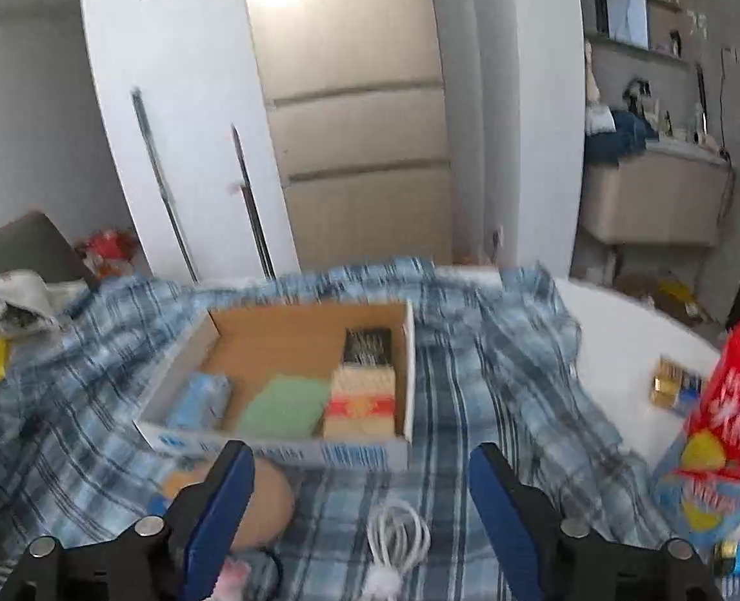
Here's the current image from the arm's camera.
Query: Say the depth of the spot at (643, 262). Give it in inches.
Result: 71
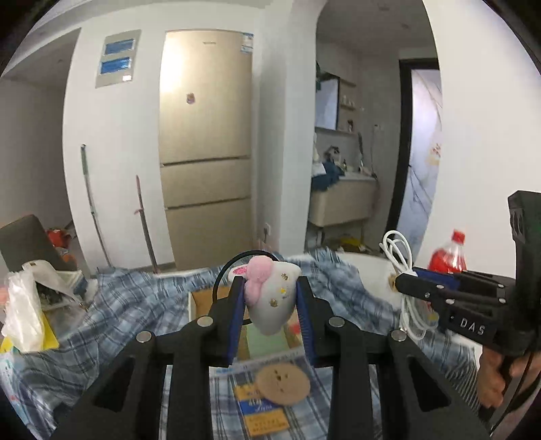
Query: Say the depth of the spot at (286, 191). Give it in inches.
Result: 57
